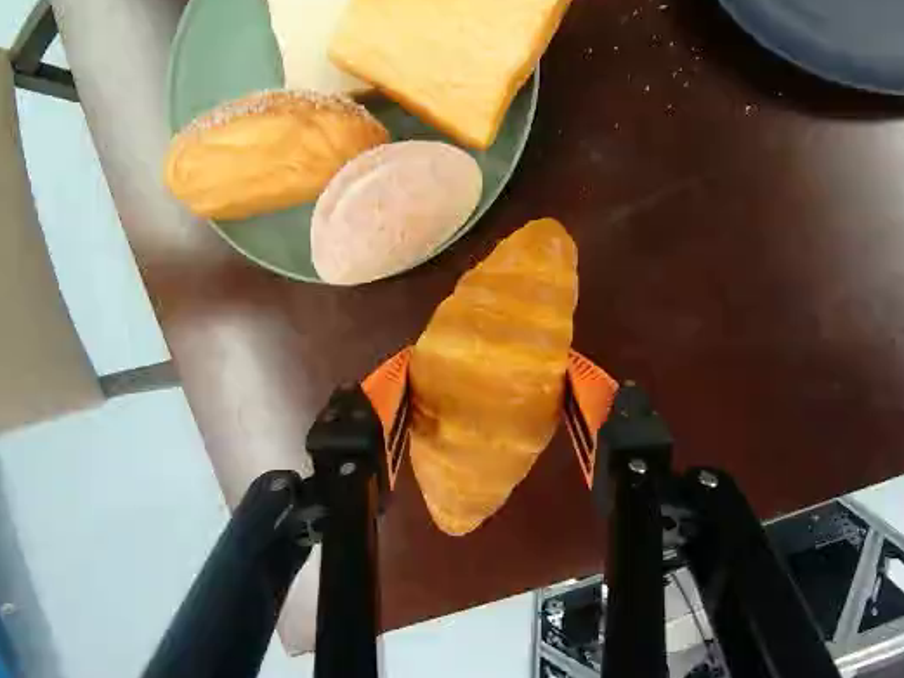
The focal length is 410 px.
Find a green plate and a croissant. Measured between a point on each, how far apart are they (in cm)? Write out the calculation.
Green plate: at (222, 47), depth ~ 28.5 cm
Croissant: at (493, 344), depth ~ 15.2 cm
Difference in the image plane ~ 26.8 cm
Depth difference = 28.5 - 15.2 = 13.3 cm
Straight-line distance = sqrt(difference in the image plane**2 + depth difference**2) = sqrt(26.8**2 + 13.3**2) = 29.9 cm
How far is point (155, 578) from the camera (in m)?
1.21
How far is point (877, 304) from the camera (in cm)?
23.2
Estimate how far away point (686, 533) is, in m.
0.11
